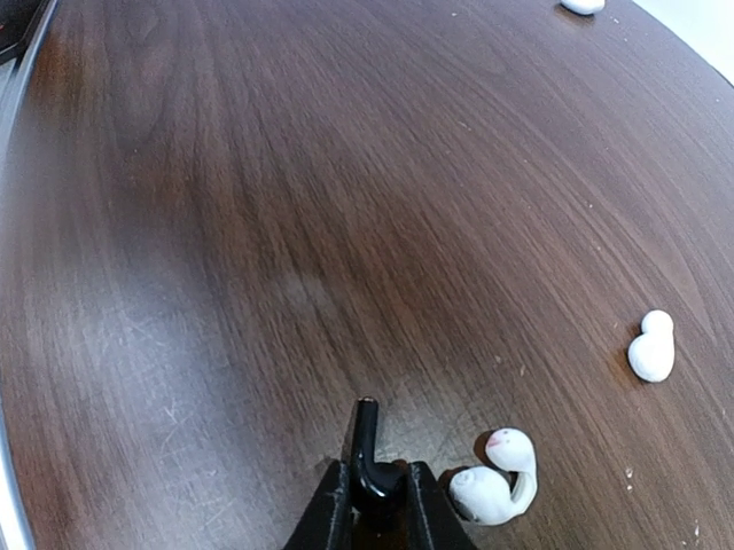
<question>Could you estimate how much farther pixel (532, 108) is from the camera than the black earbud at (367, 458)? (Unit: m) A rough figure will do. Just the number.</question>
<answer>0.09</answer>
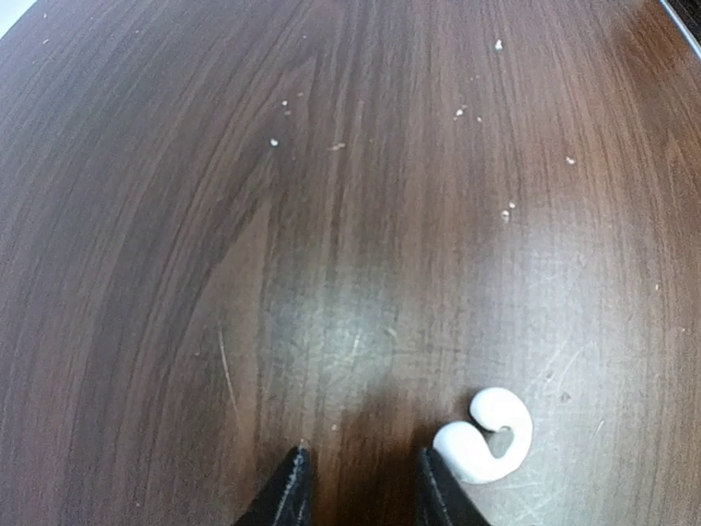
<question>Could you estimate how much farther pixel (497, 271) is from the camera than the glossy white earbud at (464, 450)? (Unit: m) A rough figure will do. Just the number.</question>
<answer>0.02</answer>
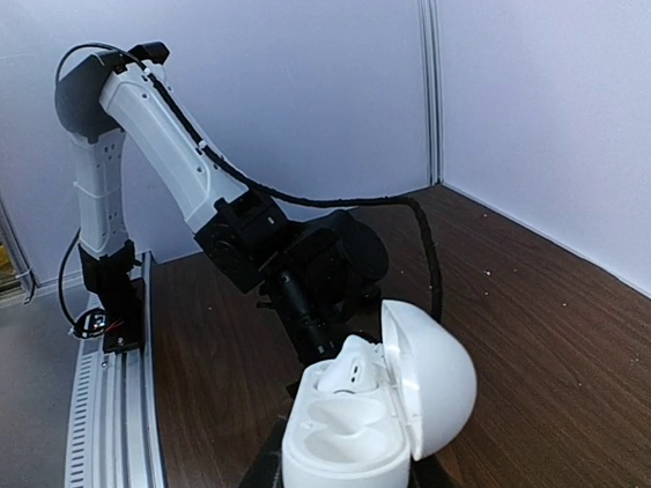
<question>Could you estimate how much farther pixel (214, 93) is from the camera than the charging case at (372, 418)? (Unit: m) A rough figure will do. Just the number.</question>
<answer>0.64</answer>
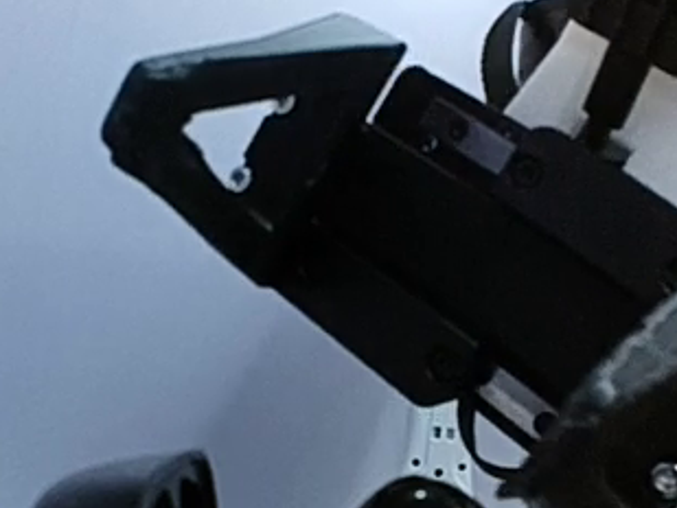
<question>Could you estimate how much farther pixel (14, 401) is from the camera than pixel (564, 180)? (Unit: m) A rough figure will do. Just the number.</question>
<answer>0.56</answer>
